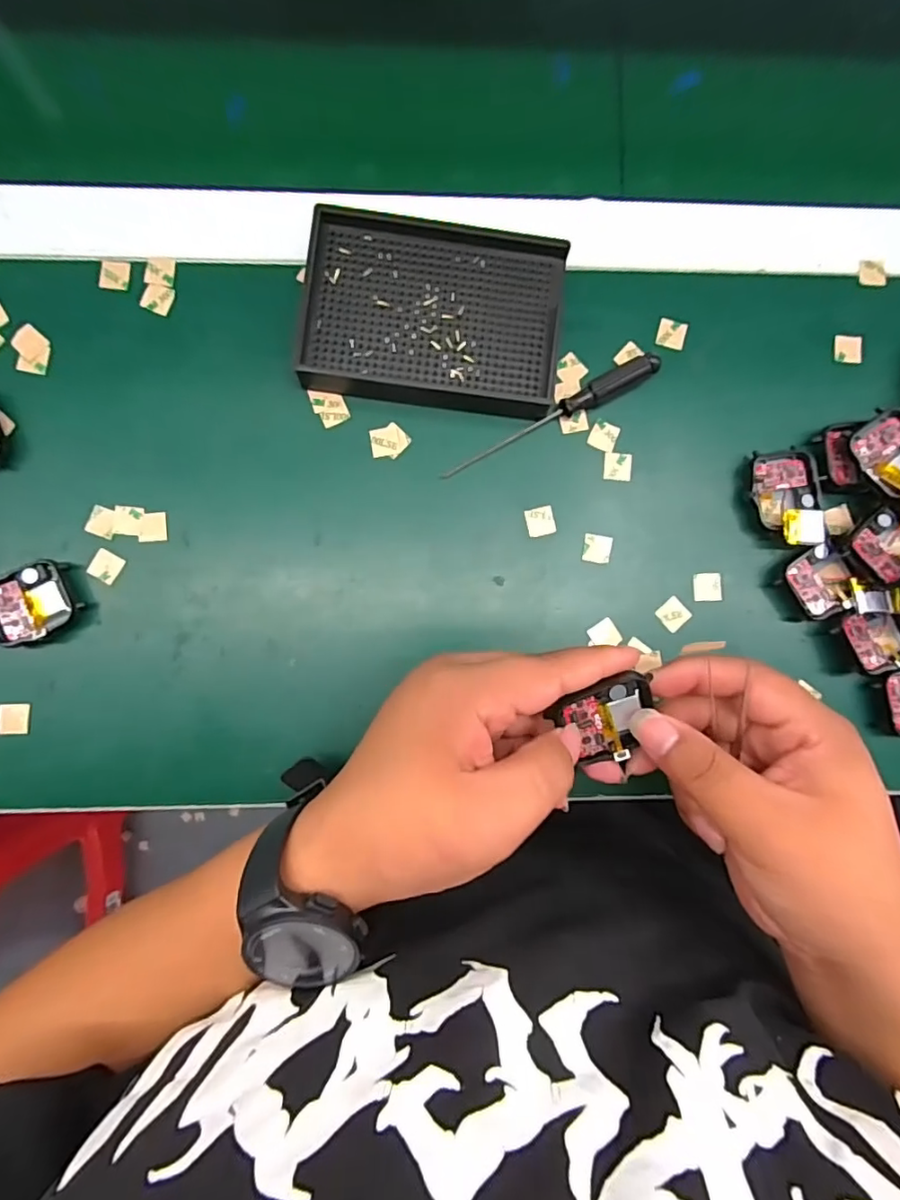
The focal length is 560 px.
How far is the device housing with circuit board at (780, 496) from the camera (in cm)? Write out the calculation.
Edges: (781, 452), (781, 533)
Real span parallel to the image plane ~ 4.5 cm
Span in the image = 533 - 452 = 81 px
Distance from the camera = focal length * real span / span in the image = 560 * 4.5 / 81 = 31.1 cm
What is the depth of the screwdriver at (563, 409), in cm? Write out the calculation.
Edges: (444, 478), (660, 357)
Real span parallel to the image plane ~ 13.6 cm
Span in the image = sqrt((660 - 444)**2 + (478 - 357)**2) = 248 px
Distance from the camera = focal length * real span / span in the image = 560 * 13.6 / 248 = 30.7 cm
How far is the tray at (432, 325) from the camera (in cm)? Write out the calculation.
Edges: (304, 296), (558, 330)
Real span parallel to the image plane ~ 14.0 cm
Span in the image = sqrt((558 - 304)**2 + (330 - 296)**2) = 256 px
Distance from the camera = focal length * real span / span in the image = 560 * 14.0 / 256 = 30.6 cm
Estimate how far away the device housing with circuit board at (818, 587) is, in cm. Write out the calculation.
Edges: (804, 551), (839, 613)
Real span parallel to the image plane ~ 4.0 cm
Span in the image = sqrt((839 - 804)**2 + (613 - 551)**2) = 71 px
Distance from the camera = focal length * real span / span in the image = 560 * 4.0 / 71 = 31.5 cm
